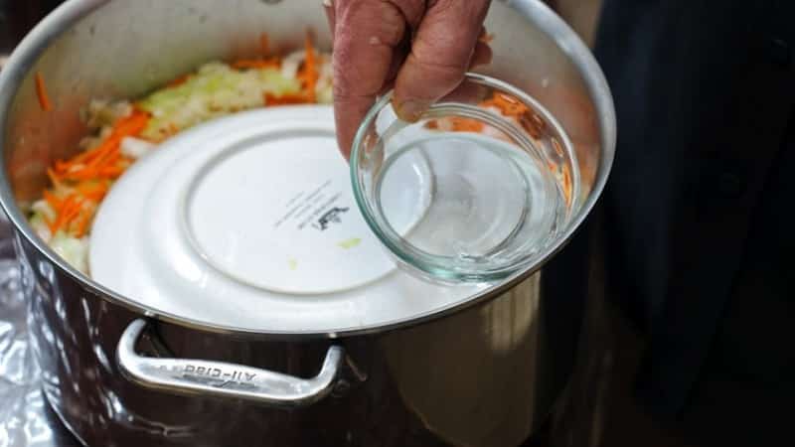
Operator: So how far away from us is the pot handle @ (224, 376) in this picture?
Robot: 24.5 in
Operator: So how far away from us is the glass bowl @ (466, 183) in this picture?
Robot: 31.0 in
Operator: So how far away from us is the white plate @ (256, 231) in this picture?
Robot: 30.4 in
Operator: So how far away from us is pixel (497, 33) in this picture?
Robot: 33.2 in
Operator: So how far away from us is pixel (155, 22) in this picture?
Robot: 34.2 in
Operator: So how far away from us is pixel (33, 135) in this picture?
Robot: 32.2 in
